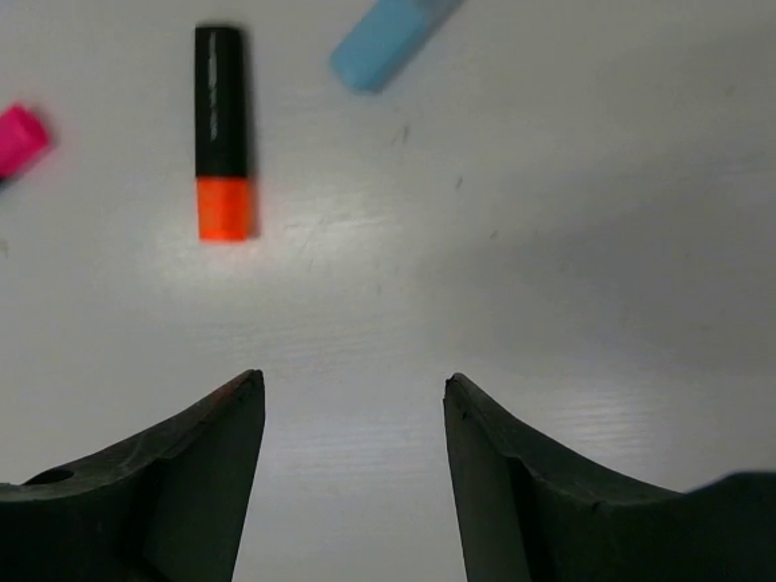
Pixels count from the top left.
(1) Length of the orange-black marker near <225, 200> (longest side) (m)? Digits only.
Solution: 0.103
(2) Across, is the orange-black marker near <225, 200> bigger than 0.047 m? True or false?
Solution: False.
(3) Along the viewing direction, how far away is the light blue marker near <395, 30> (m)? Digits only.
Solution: 0.229
